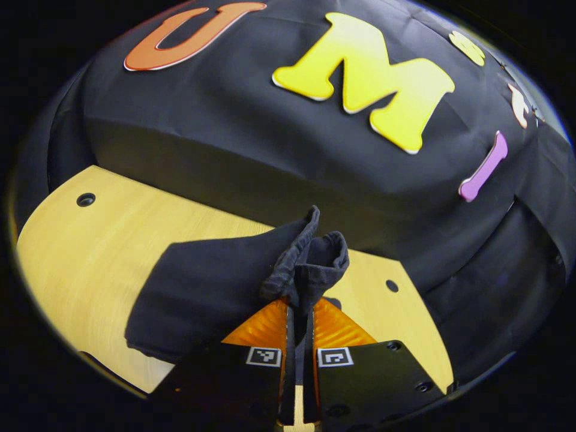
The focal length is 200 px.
How far into the scene is point column 398, row 173, counting from the camera (meters)? No need to be exact. Its depth is about 0.37 meters.
Determine the additional camera distance of point column 338, row 141 over point column 288, row 330. (Unit: meters) No need to be exact. My estimate is 0.25 meters.
What's the range from the camera to point column 360, row 300 (meters)? No need to be exact. Point column 360, row 300 sits about 0.39 meters away.
Estimate depth: point column 160, row 140. (Unit: meters) No need to be exact. 0.32 meters from the camera.
Could you estimate how far point column 387, row 224 is from the camera (meters)? No need to be exact. The depth is 0.48 meters.
